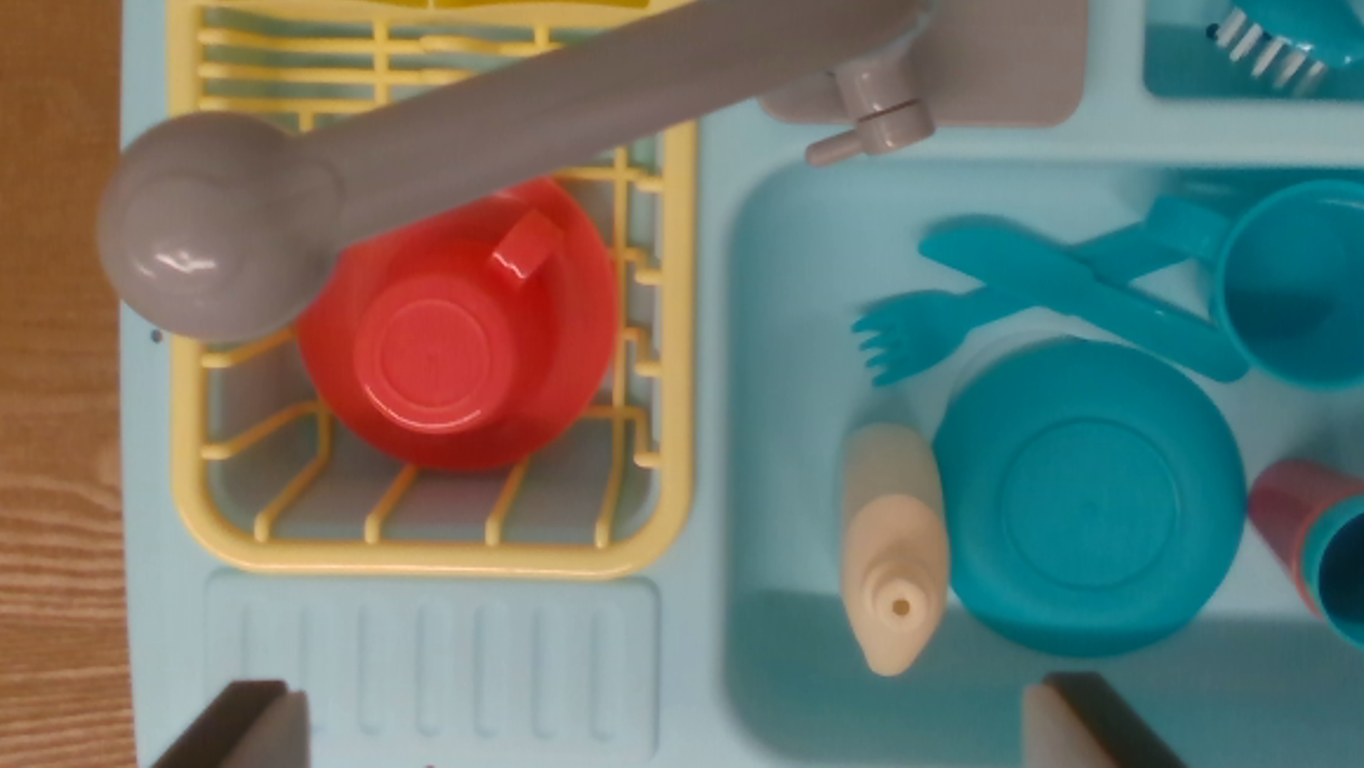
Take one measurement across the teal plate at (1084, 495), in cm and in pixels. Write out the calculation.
Actual size ≈ 9.8 cm
Edges: (1075, 341), (1114, 654)
Size in the image = √((1114 − 1075)² + (654 − 341)²) = 315 px
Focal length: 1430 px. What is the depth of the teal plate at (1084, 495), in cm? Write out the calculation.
Distance from the camera = focal length × actual size / size in the image = 1430 × 9.8 / 315 = 44.5 cm
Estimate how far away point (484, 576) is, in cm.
39.8
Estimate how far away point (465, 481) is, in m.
0.438
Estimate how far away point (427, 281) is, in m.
0.404
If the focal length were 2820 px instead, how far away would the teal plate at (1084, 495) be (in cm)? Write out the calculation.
Distance from the camera = focal length × actual size / size in the image = 2820 × 9.8 / 315 = 87.7 cm
